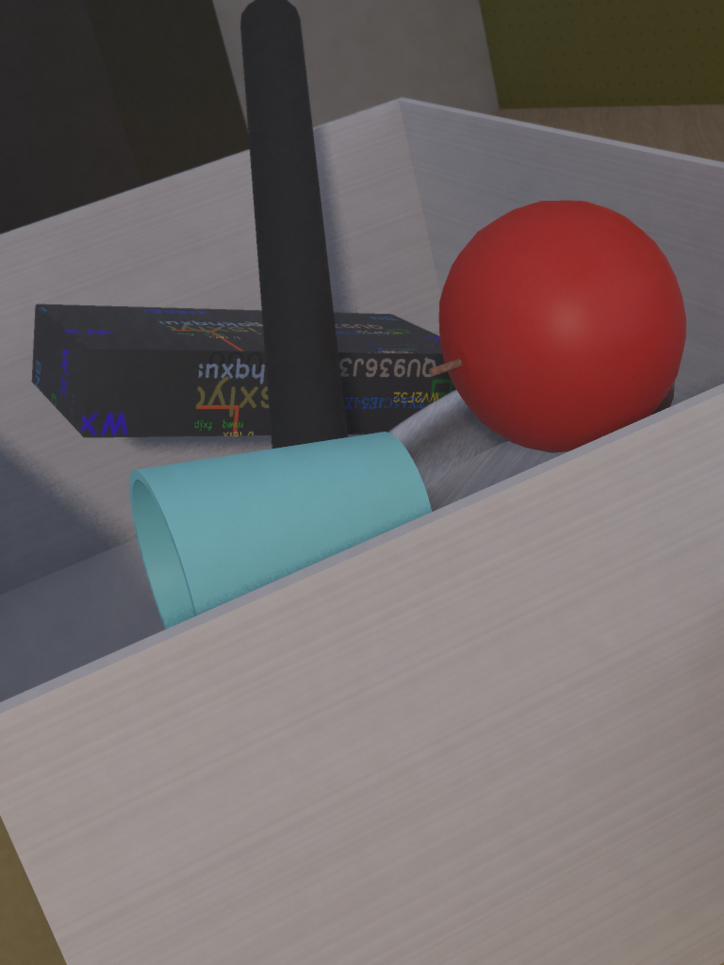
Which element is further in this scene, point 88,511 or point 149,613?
point 88,511

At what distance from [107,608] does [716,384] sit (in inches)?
11.73

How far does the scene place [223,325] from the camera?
23.79 inches

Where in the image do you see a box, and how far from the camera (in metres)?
(216, 369), 0.556 metres

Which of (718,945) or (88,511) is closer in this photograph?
(718,945)

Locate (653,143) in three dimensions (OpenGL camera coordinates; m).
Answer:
(0.811, 0.942, -3.915)

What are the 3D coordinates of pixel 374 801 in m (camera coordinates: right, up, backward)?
(0.003, -0.074, -0.327)

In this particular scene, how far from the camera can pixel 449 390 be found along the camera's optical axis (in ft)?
1.988

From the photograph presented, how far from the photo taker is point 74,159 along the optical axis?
177.4 cm

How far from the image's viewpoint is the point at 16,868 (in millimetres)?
509

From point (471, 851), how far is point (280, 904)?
1.98 inches

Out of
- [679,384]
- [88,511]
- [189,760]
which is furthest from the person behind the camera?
[88,511]

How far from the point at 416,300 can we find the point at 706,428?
420 mm

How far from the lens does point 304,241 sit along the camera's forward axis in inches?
19.52

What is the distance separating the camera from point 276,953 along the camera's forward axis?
330mm

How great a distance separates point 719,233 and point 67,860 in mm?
323

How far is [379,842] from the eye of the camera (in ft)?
1.088

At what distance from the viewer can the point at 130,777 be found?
0.297 metres
